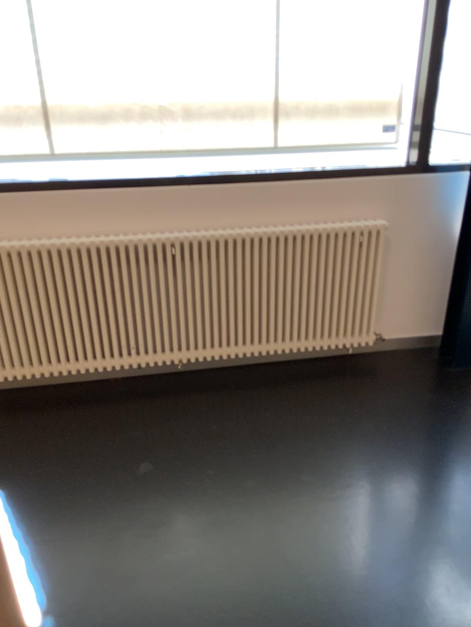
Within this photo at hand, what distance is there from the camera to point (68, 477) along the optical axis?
2.22 metres

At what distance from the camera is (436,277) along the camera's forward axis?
310 cm

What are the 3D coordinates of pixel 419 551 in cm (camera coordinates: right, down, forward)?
(66, 88, 184)

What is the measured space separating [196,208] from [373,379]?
139 cm

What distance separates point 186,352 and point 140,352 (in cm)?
26

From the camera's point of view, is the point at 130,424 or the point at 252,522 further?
the point at 130,424

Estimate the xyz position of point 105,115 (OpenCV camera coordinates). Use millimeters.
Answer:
(-642, -955, 2555)

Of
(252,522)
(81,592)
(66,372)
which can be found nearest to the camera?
(81,592)

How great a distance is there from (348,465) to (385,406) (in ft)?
1.77

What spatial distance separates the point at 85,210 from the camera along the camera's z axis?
2590 mm

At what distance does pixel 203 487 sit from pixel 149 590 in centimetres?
50

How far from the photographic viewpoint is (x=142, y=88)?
254cm

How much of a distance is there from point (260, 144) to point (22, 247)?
134 centimetres

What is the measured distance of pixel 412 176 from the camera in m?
2.78

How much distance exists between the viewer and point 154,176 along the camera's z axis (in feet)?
8.54

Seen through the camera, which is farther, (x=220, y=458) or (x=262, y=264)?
(x=262, y=264)

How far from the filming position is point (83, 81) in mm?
2463

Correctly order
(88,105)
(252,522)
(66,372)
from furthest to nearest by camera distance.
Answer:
(66,372) → (88,105) → (252,522)

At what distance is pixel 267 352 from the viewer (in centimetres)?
298

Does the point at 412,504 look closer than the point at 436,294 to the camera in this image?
Yes

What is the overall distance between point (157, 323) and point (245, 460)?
36.4 inches

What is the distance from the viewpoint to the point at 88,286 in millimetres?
2654

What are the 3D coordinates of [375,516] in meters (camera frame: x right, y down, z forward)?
(0.54, 0.81, 1.98)
